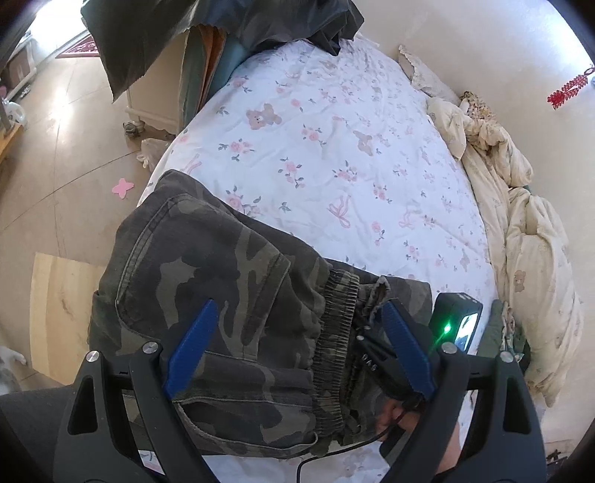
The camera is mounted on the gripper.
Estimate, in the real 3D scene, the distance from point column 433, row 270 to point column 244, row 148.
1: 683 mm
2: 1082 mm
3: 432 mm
3
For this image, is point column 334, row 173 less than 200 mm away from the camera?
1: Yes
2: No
2
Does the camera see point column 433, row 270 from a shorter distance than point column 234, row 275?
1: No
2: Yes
1
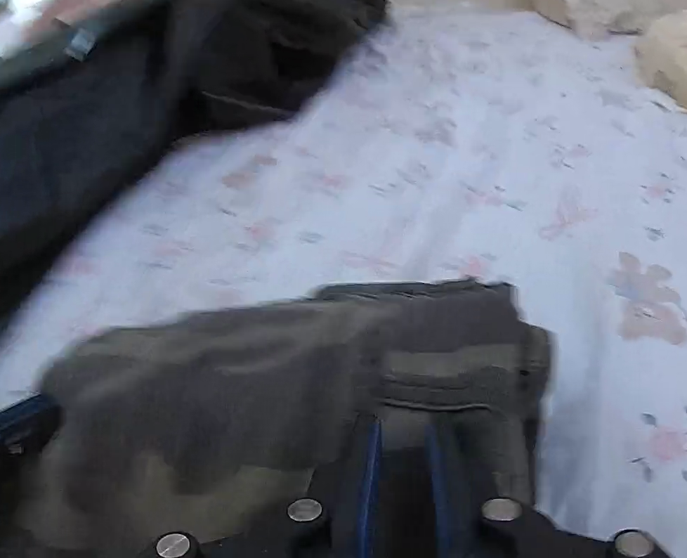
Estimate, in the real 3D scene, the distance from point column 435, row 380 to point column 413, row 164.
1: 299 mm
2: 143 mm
1
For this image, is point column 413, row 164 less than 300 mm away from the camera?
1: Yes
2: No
2
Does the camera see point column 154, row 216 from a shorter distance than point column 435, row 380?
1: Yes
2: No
2
